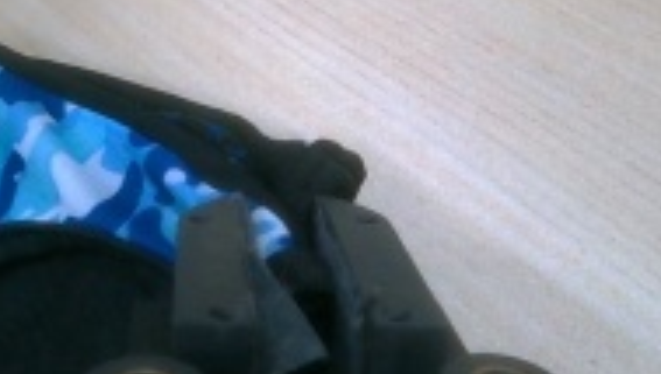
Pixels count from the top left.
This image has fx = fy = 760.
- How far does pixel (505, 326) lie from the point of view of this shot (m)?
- 0.115 m
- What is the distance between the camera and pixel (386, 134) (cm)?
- 13.2 cm
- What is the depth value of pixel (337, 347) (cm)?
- 8.1 cm
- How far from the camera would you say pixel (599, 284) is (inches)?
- 4.5 in
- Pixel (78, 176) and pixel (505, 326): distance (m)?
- 0.065 m
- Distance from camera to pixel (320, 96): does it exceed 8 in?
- no
